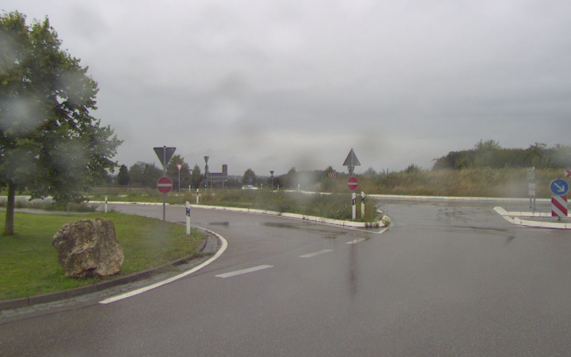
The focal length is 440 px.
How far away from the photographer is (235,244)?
11.2 meters

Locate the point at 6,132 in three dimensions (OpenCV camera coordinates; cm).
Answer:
(-629, -100, 935)

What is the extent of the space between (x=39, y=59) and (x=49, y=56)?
682 millimetres

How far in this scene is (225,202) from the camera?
95.3 feet

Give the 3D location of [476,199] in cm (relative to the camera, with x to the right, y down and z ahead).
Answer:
(1368, 144, 3365)

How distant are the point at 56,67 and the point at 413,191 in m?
30.2

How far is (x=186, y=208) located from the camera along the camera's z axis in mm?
14261

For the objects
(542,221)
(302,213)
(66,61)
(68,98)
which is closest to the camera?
(66,61)

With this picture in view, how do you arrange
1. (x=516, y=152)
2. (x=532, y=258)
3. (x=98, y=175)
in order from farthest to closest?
(x=516, y=152) → (x=98, y=175) → (x=532, y=258)

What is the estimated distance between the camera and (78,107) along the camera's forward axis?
1164 cm

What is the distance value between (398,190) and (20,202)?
3039 cm

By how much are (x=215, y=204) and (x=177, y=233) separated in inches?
646

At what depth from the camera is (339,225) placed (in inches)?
664

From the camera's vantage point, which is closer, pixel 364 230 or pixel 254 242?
pixel 254 242

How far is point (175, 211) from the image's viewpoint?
1423 cm

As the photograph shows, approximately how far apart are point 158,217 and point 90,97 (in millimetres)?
10147

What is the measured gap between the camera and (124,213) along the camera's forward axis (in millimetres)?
24015

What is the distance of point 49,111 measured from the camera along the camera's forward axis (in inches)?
423

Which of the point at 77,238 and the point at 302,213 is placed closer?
the point at 77,238

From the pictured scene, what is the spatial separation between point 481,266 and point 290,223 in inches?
609

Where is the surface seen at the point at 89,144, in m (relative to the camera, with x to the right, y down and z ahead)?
(-5.71, -0.94, 12.35)

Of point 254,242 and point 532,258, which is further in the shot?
point 254,242

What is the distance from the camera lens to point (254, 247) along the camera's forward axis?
10718 millimetres
